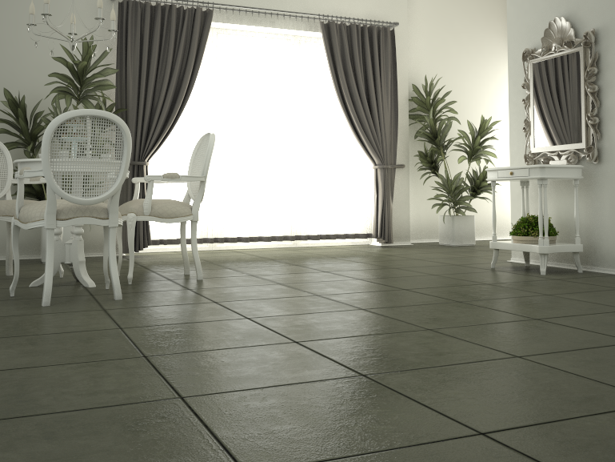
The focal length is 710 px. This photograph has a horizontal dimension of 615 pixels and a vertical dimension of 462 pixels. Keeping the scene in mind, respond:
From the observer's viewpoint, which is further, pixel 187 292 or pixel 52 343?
pixel 187 292

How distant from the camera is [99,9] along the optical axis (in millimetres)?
4584

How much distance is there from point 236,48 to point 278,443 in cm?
648

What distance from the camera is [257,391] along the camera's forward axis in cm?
213

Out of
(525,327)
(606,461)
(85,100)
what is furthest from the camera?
(85,100)

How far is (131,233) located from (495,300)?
94.6 inches

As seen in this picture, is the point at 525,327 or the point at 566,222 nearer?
the point at 525,327

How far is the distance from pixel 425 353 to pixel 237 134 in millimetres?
5375

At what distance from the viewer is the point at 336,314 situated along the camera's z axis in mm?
3503

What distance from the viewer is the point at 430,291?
4331mm

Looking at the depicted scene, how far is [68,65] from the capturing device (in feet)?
20.3

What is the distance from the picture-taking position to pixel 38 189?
6.58m

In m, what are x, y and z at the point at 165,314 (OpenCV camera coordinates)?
(-0.70, 0.41, 3.56)

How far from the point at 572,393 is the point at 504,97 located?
7.99m

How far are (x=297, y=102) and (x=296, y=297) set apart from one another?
4.26 m

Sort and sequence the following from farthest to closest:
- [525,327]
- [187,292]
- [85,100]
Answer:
1. [85,100]
2. [187,292]
3. [525,327]

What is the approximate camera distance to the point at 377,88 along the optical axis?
808 cm

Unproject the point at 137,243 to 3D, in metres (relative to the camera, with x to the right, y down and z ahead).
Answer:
(-1.68, 0.11, 7.10)

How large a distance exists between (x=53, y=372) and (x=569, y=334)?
6.53 ft

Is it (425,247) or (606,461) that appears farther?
(425,247)

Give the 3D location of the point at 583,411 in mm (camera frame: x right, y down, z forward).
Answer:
(726, 473, 1893)

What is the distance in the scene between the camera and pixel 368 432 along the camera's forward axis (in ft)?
5.75

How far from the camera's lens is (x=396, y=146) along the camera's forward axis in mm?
8289
